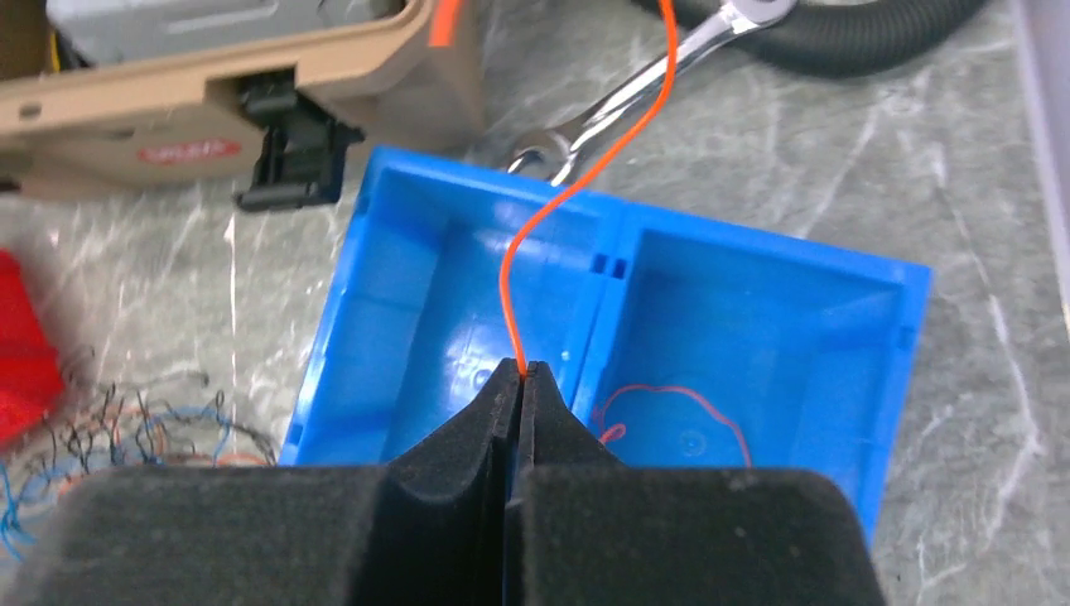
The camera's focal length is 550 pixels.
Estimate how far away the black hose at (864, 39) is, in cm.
35.6
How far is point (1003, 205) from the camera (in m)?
0.361
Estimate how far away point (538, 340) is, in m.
0.400
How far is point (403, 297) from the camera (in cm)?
37.9
